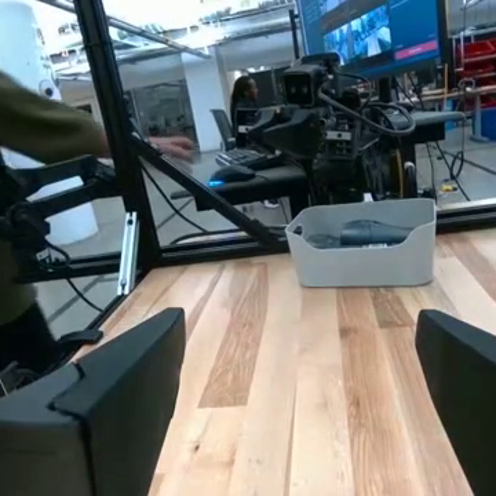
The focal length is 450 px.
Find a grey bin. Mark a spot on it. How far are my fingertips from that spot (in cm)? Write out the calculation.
Where the fingertips would meet: at (303, 326), depth ≈ 10.9 cm
Grey bin: at (386, 266), depth ≈ 58.1 cm
Forward = object depth - fingertip depth = 58.1 - 10.9 = 47.2 cm
Right of the fingertips ≈ 15.3 cm
Down from the fingertips ≈ 0.3 cm
Distance = √(forward² + right² + down²) = √(47.2² + 15.3² + 0.3²) = 49.6 cm
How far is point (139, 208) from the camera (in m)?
0.781
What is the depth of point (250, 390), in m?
0.417
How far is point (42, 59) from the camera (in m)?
4.079
